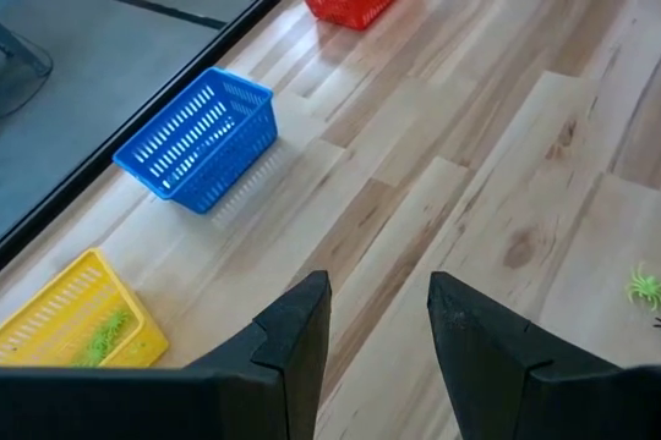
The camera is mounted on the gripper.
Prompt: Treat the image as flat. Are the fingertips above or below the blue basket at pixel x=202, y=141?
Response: The fingertips appear below the blue basket at pixel x=202, y=141 in the image.

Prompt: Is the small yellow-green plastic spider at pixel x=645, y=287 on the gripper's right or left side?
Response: Right, that's it.

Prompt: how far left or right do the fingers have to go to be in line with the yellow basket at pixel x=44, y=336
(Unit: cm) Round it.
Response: 29 cm left or so.

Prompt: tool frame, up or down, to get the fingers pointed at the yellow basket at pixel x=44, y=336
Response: It's down.

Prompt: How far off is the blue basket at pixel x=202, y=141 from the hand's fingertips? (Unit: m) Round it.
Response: It's 0.43 m.

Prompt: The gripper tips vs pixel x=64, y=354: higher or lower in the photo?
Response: The gripper tips are higher in the photo.

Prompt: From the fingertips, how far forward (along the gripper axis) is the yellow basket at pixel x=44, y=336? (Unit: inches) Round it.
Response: Estimated 8 in.

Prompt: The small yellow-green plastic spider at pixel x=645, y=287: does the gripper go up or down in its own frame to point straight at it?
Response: It's down.

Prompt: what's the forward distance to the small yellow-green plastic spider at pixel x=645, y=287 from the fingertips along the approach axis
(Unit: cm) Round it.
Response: Close to 15 cm.

